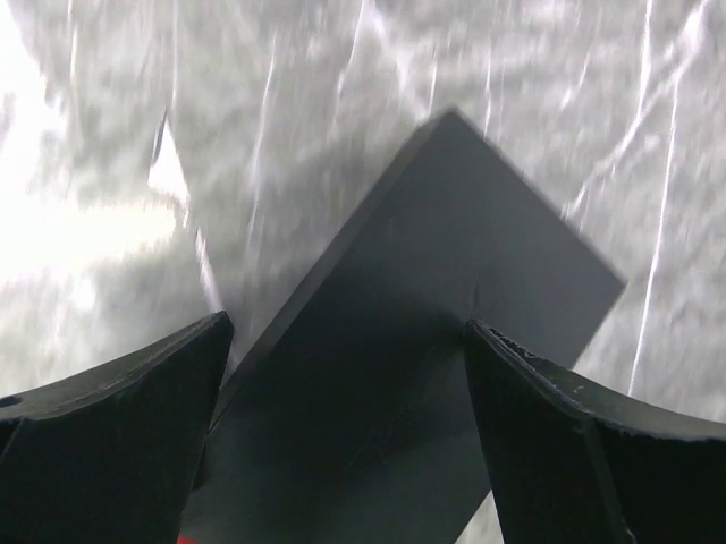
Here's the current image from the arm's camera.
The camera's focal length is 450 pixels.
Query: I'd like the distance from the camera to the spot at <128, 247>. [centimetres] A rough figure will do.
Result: 14
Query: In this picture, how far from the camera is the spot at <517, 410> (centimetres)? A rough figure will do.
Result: 10
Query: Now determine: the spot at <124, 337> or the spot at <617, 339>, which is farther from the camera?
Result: spot at <617, 339>
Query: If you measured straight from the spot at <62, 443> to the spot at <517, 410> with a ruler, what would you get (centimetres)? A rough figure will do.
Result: 9
